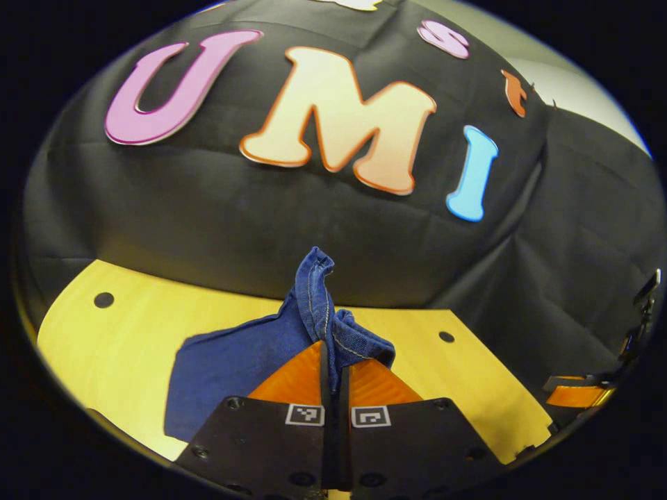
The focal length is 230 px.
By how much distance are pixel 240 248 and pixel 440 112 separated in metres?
0.540

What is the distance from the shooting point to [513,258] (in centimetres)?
50.3

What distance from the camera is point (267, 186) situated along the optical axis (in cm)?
36.4

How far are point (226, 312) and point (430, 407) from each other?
0.465 meters

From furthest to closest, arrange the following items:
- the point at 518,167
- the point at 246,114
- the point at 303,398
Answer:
the point at 518,167 > the point at 246,114 > the point at 303,398

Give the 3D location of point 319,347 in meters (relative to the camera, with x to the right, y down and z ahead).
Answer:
(-0.009, 0.069, 0.126)

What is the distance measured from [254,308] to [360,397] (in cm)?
44.1

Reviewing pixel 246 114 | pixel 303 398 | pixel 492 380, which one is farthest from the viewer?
pixel 492 380

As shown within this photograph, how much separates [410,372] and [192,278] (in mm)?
534

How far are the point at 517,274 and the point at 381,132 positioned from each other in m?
0.571

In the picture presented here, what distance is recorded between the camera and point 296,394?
79 millimetres

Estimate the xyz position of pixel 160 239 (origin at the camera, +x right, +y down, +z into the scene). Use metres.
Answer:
(-0.359, -0.028, 0.358)

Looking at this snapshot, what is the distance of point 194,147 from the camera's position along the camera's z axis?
29.3 centimetres

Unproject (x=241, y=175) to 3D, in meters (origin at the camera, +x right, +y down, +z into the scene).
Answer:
(-0.160, -0.147, 0.343)

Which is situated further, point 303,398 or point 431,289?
point 431,289

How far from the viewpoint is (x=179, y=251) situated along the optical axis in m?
0.384

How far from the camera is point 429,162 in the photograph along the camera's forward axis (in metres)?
0.402

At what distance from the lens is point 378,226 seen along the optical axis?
0.447 metres

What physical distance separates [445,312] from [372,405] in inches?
27.07

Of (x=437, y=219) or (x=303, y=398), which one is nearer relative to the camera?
(x=303, y=398)

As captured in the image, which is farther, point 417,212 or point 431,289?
point 431,289

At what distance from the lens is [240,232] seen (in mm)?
398

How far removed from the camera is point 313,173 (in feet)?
1.216
